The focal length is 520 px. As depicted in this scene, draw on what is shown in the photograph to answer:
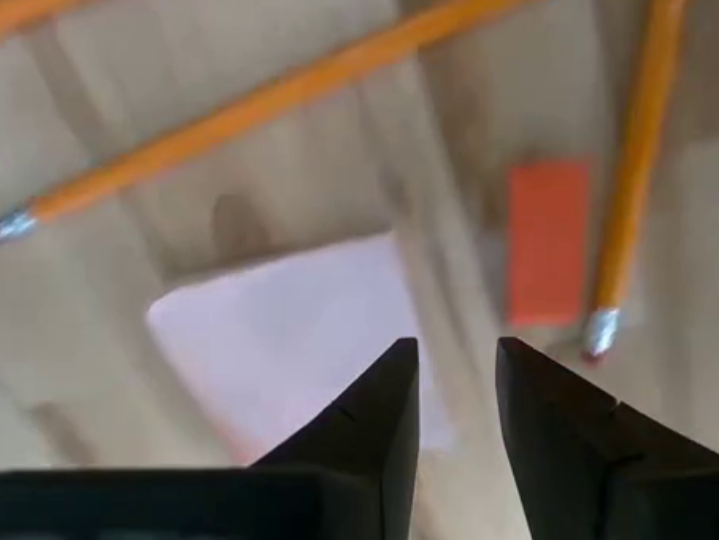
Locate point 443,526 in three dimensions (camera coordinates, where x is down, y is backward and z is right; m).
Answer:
(0.099, -0.197, 0.033)

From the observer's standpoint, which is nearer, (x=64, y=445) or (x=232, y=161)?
(x=232, y=161)

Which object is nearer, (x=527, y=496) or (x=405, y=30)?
(x=527, y=496)

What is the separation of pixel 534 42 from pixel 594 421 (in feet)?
0.312

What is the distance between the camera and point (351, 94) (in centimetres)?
13.5

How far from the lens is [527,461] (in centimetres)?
8.2

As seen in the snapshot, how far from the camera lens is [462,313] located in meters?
0.156

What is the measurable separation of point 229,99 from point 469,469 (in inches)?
5.67

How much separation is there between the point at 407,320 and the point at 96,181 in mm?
99

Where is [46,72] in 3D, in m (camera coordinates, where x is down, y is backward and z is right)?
(-0.053, -0.148, -0.084)

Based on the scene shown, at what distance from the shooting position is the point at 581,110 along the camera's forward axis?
0.126 meters

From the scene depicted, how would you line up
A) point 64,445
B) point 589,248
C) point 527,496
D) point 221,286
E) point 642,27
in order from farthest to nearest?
point 64,445 → point 221,286 → point 589,248 → point 642,27 → point 527,496

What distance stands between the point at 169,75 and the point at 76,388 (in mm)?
119

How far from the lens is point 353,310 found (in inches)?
6.24

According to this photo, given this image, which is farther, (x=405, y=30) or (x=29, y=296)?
(x=29, y=296)

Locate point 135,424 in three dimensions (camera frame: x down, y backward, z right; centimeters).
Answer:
(5.7, -19.8, -8.1)

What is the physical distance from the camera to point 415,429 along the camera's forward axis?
88 millimetres

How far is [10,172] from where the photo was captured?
0.163 m

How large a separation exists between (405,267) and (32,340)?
0.437 feet

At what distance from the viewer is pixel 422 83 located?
0.428 feet

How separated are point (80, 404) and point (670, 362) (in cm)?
20.4

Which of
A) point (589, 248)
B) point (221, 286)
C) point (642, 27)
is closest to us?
point (642, 27)

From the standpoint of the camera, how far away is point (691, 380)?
15.1cm
